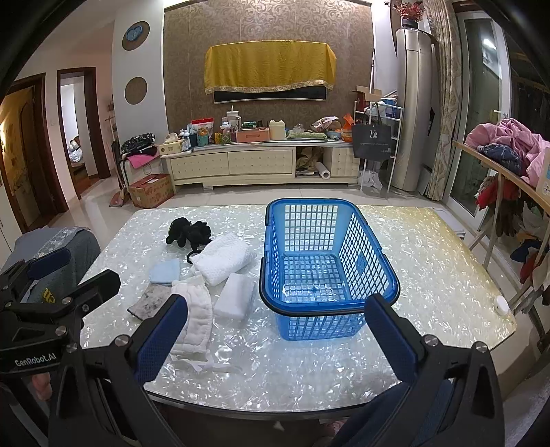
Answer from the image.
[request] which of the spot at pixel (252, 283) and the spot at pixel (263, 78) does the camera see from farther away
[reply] The spot at pixel (263, 78)
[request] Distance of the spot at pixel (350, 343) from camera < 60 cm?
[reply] Yes
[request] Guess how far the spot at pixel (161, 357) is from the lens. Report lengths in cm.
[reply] About 7.1 cm
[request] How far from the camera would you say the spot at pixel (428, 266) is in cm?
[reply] About 42.9 cm
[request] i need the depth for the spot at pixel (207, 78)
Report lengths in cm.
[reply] About 139.0 cm
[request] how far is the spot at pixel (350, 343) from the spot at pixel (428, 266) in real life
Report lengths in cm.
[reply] About 31.0 cm
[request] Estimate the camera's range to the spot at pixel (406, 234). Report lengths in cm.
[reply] About 54.0 cm
